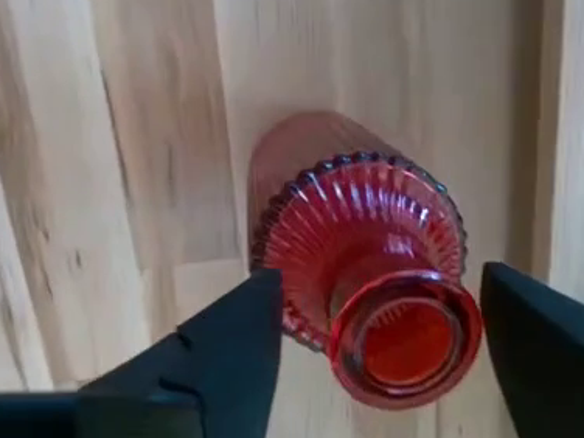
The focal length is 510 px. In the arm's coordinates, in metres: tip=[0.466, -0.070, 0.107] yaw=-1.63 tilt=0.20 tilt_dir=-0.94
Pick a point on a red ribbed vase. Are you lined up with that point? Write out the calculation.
Red ribbed vase: pixel (358, 216)
Going straight down, the gripper lands at: (385, 286)
Error right in the picture ~ -0.005 m
Error up in the picture ~ 0.014 m
Picture right, in the arm's axes = (cos(yaw), sin(yaw)) = (cos(-1.63), sin(-1.63)) = (-0.059, -0.998)
Picture up, in the arm's axes = (-sin(yaw), cos(yaw)) = (0.998, -0.059)
Move = error right * picture right + error up * picture up = -0.005 * (-0.059, -0.998) + 0.014 * (0.998, -0.059) = (0.014, 0.004) m
Target = tip + move = (0.466, -0.070) + (0.014, 0.004) = (0.480, -0.066) m
Distance to move = sqrt(0.014**2 + 0.004**2) = 0.015 m
Lined up (within 0.02 m)? 0.015 < 0.02, so yes
